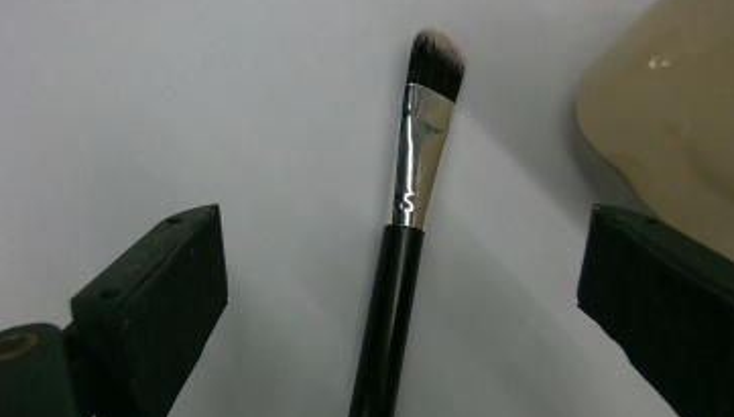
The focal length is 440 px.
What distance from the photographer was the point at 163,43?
143mm

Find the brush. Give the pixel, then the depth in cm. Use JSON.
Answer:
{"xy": [411, 251], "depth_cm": 12.6}

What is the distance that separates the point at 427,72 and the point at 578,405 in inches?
4.32

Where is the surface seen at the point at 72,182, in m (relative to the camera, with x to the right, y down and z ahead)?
(-0.088, -0.008, 0.130)

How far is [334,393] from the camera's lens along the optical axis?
4.87 inches

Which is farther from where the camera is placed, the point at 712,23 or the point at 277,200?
the point at 277,200

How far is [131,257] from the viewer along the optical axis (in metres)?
0.071

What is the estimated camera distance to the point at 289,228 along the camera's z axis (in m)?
0.133

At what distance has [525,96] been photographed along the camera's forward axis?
15.1cm

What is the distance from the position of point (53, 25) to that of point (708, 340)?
0.188m

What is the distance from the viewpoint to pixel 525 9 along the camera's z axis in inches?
6.27

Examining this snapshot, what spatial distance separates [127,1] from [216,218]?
10.4 centimetres

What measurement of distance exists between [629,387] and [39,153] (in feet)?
0.622

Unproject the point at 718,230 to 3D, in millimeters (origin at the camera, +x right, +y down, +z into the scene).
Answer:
(96, 6, 121)

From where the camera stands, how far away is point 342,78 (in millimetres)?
146

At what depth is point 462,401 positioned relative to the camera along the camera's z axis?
0.414 feet

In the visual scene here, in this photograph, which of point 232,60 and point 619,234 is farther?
point 232,60
